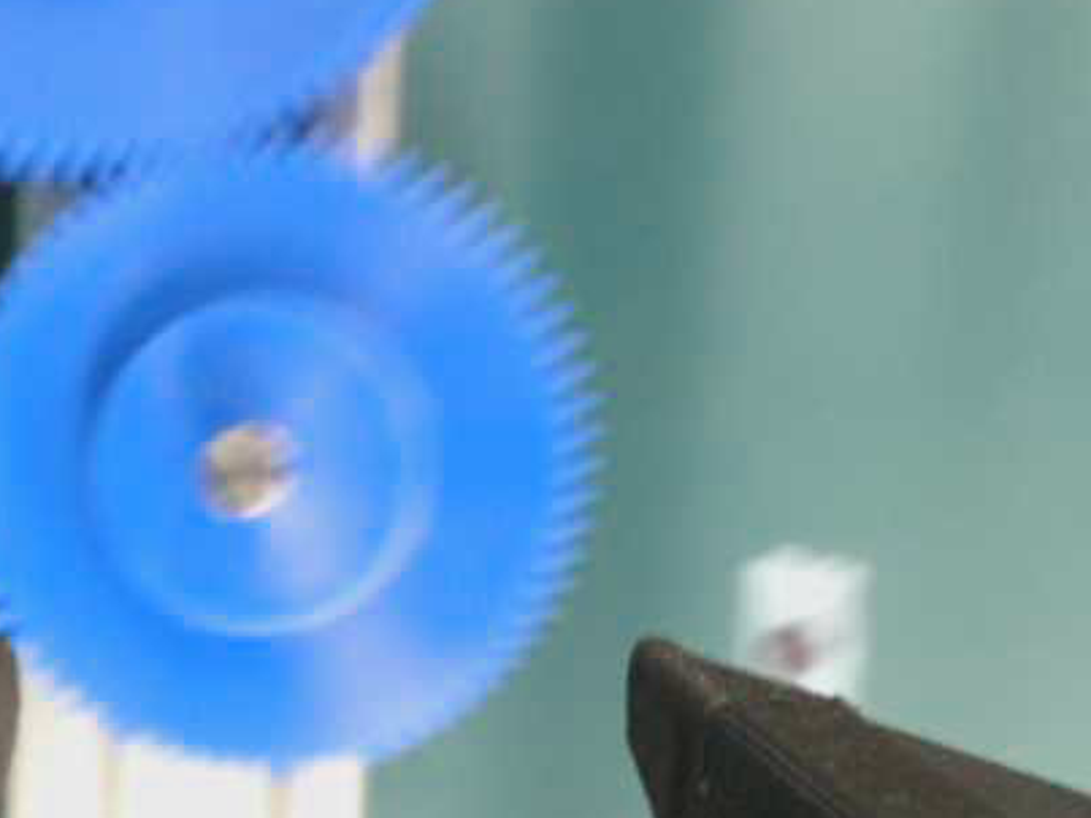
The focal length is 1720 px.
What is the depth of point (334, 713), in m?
0.262
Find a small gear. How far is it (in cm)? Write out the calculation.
Pixel: (272, 423)
Endpoints: (223, 757), (318, 152)
Apparent size = sqrt((318 - 223)^2 + (757 - 152)^2) = 612 px
Physical size: about 9.2 cm
Distance = focal length * physical size / apparent size = 1720 * 9.2 / 612 = 25.9 cm
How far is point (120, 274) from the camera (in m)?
0.260
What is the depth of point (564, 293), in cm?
31.3
